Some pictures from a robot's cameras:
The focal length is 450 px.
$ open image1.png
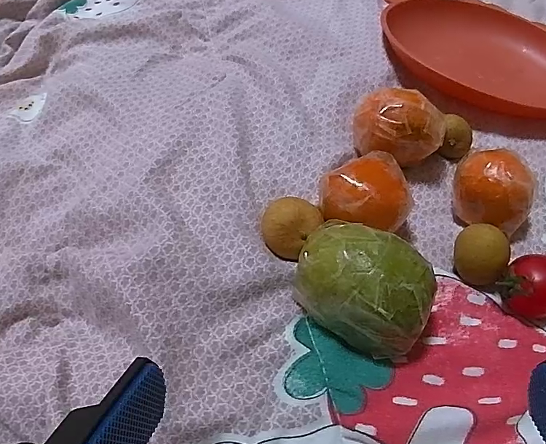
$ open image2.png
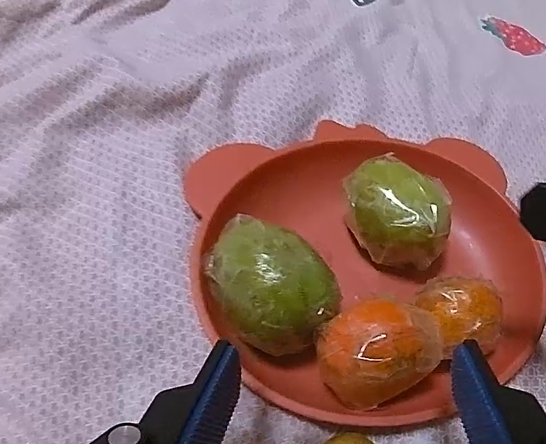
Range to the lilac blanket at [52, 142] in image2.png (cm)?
~20.5 centimeters
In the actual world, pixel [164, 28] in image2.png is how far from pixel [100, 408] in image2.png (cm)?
~23.3 centimeters
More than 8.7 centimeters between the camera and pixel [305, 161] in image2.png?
yes
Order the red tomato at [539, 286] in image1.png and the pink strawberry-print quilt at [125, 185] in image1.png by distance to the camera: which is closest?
the red tomato
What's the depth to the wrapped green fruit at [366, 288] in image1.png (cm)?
~14.9 centimeters
